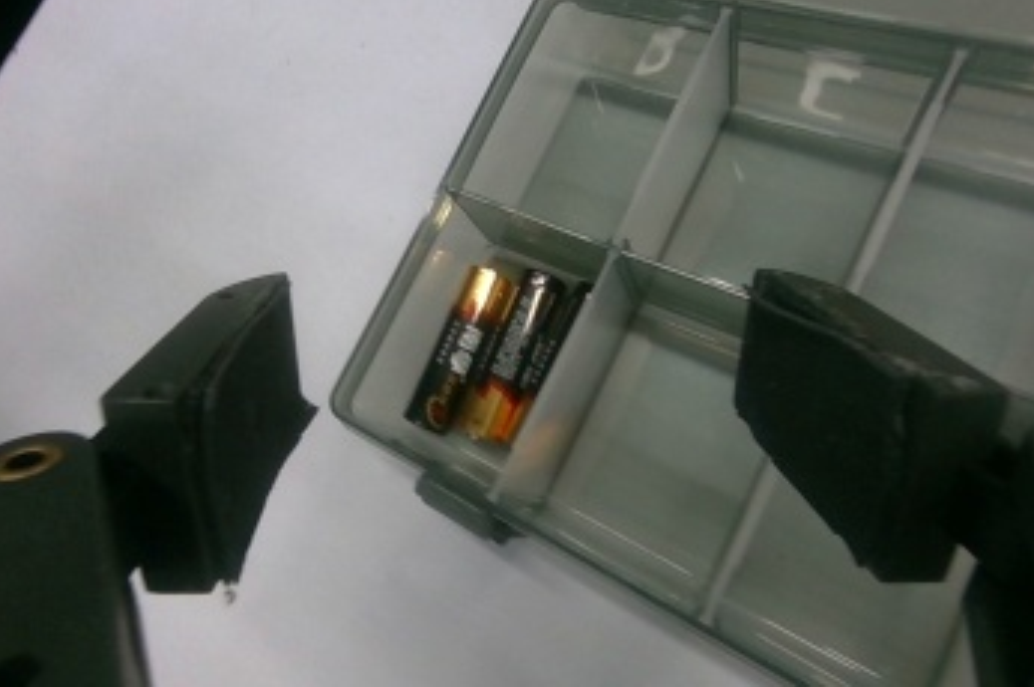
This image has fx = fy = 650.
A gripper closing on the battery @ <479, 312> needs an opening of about 1.5 cm.
